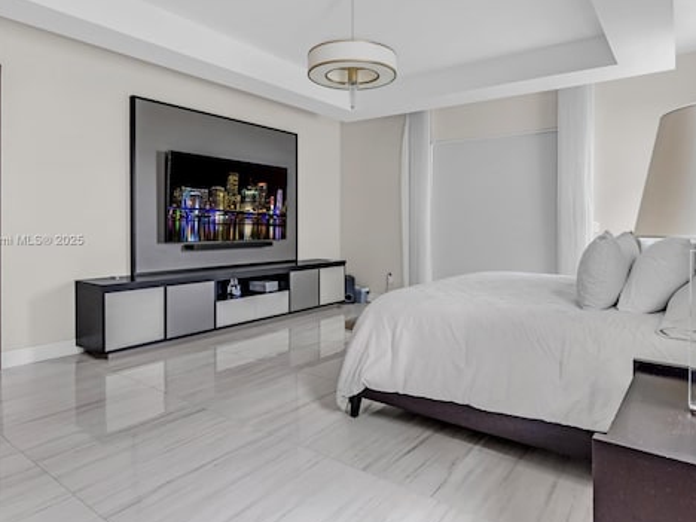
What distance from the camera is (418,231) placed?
579cm

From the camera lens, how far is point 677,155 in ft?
2.81

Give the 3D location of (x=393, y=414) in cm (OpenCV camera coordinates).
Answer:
(25, 83, 264)

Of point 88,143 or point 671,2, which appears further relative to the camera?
point 88,143

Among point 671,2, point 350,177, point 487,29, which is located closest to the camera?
point 671,2

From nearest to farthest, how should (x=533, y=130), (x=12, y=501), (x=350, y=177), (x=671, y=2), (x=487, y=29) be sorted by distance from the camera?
(x=12, y=501), (x=671, y=2), (x=487, y=29), (x=533, y=130), (x=350, y=177)

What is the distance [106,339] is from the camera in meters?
3.63

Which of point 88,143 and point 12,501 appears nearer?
point 12,501

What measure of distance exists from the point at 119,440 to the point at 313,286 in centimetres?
328

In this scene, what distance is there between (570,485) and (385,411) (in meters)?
1.04

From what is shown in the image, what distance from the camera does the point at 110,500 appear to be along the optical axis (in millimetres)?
1849

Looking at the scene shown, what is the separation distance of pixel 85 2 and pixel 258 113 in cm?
221

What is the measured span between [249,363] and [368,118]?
3527mm

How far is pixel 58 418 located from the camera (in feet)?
8.51

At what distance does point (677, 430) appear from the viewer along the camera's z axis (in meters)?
0.97

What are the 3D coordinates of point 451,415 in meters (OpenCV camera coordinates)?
(0.49, 0.72, 2.26)

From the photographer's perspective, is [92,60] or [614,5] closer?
[614,5]

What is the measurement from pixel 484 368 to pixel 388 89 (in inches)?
153

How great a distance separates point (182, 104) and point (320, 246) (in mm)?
2455

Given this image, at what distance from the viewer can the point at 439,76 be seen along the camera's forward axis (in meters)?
4.80

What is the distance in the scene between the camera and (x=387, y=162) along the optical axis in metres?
6.10

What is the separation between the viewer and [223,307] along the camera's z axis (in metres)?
4.52

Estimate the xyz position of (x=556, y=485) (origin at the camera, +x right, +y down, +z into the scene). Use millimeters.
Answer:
(822, 879, 1882)
